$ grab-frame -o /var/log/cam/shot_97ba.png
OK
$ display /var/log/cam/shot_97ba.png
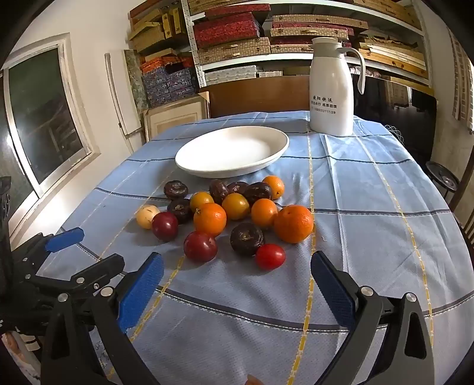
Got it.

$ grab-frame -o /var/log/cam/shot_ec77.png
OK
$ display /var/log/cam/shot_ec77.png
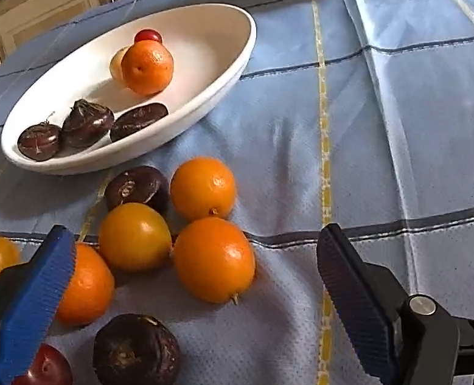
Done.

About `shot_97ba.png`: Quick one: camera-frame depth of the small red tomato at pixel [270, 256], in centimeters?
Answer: 18.1
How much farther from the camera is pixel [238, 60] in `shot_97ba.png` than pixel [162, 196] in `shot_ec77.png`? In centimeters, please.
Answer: 78.3
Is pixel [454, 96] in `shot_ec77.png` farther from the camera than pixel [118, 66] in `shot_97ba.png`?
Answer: no
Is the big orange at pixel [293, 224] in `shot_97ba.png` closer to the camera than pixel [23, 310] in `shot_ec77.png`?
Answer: no
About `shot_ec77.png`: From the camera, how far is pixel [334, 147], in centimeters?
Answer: 22.3
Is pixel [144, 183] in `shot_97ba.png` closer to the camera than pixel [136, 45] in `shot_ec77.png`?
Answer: no
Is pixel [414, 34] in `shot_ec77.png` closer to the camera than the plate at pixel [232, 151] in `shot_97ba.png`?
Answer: yes
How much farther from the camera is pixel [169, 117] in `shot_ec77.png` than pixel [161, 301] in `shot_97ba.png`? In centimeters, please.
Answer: 5.7
